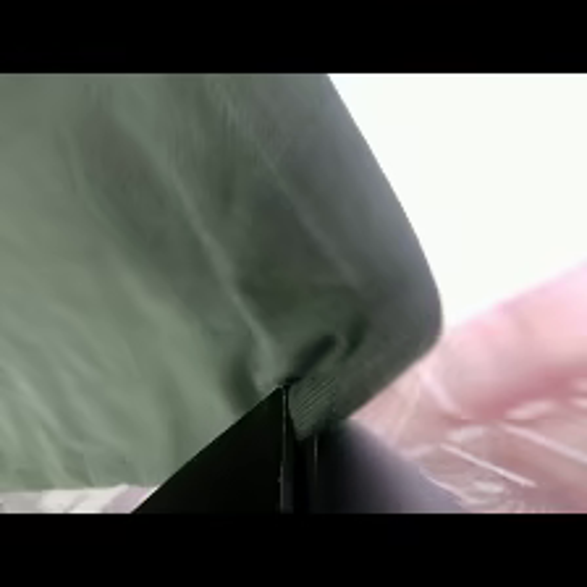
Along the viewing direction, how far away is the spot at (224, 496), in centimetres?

10.6

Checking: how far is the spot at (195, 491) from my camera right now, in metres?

0.109

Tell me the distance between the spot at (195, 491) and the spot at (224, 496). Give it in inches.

0.2

